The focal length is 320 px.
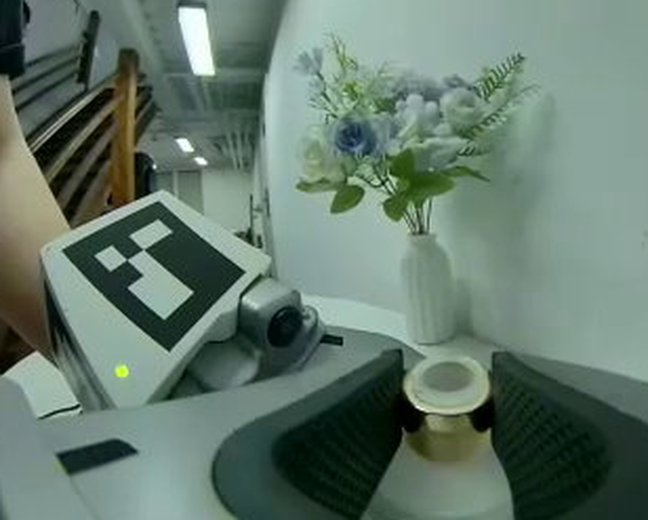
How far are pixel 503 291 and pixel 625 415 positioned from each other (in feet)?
0.898

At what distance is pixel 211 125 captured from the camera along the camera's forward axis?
459.8cm

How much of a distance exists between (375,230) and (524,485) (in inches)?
22.07

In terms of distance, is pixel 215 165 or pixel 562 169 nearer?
pixel 562 169

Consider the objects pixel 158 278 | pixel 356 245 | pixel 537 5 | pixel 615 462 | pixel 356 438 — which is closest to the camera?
pixel 615 462

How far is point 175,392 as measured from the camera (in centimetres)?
11.8

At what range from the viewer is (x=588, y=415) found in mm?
55

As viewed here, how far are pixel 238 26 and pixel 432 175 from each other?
338.1 cm

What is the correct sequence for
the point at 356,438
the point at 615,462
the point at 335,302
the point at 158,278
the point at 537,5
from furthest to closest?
the point at 335,302
the point at 537,5
the point at 158,278
the point at 356,438
the point at 615,462

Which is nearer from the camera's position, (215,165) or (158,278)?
(158,278)

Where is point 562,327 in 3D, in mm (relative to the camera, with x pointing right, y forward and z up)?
(201, 228, -70)

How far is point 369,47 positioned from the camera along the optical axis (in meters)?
0.538

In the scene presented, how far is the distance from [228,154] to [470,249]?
4.976 meters

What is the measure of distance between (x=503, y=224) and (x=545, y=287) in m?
0.077

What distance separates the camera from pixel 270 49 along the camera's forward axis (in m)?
2.586

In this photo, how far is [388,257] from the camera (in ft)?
1.905

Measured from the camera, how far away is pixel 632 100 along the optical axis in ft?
0.409

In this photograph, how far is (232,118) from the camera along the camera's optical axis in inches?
179.85

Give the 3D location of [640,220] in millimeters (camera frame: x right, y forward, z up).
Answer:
(206, 141, 17)

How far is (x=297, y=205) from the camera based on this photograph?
1.501m

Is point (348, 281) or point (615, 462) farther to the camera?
point (348, 281)

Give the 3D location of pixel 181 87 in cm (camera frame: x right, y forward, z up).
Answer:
(-187.4, 368.2, 198.8)

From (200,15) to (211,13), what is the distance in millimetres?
641
